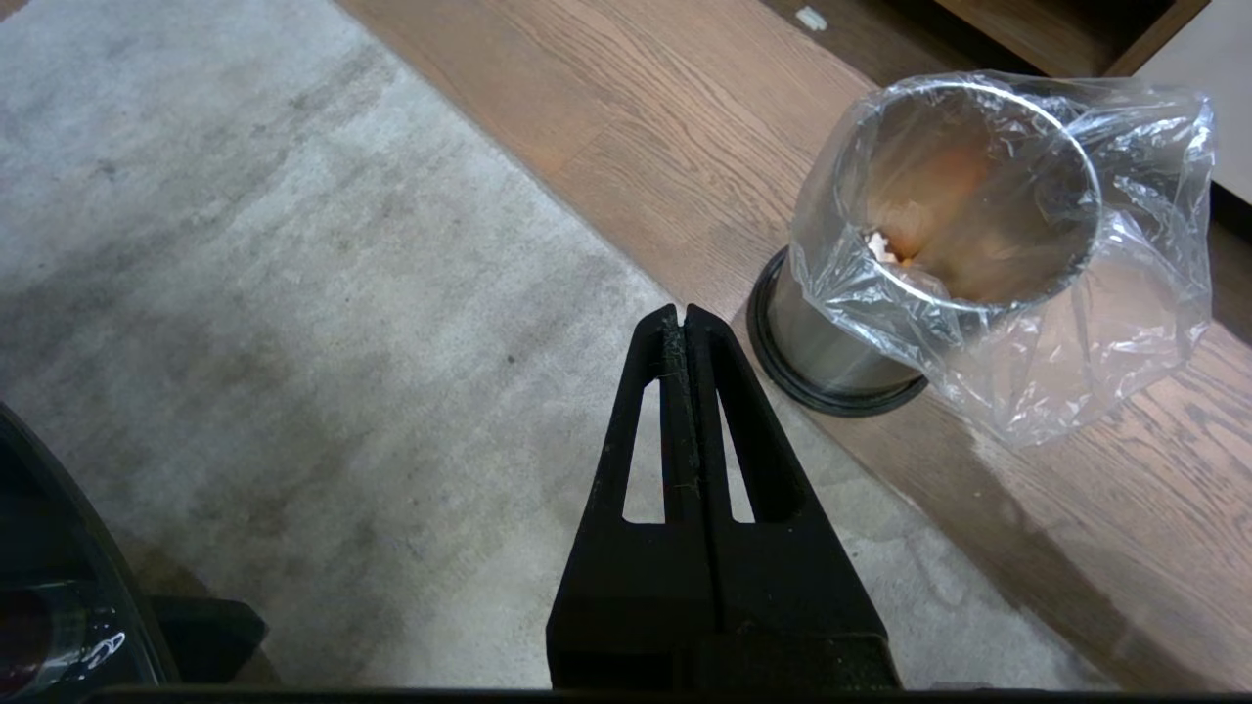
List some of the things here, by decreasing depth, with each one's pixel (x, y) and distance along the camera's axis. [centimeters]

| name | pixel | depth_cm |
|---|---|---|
| gray rug | [314, 350] | 78.9 |
| metal trash can | [964, 205] | 59.9 |
| clear plastic bag | [1034, 248] | 51.4 |

